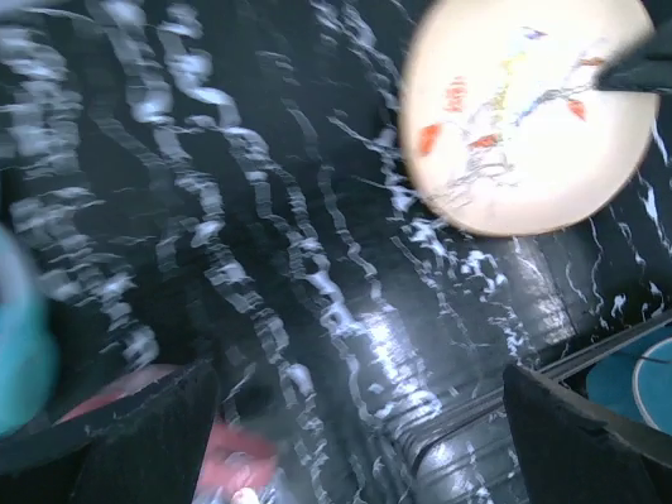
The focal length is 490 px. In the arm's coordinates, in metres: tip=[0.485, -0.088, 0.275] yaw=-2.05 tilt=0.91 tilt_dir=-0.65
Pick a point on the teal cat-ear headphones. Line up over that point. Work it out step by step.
Teal cat-ear headphones: pixel (8, 346)
Where the gripper would land: (296, 337)
Error right in the picture ≈ -0.185 m
Error up in the picture ≈ -0.004 m
Picture right, in the arm's axes = (cos(yaw), sin(yaw)) = (cos(-2.05), sin(-2.05)) = (-0.461, -0.887)
Picture up, in the arm's axes = (-sin(yaw), cos(yaw)) = (0.887, -0.461)
Move = error right * picture right + error up * picture up = -0.185 * (-0.461, -0.887) + (-0.004) * (0.887, -0.461) = (0.082, 0.166) m
New position = tip + move = (0.485, -0.088) + (0.082, 0.166) = (0.567, 0.078) m
Length of the move = sqrt(0.082^2 + 0.166^2) = 0.185 m
Lined up before the move (within 0.02 m)? 0.185 >= 0.02, so no
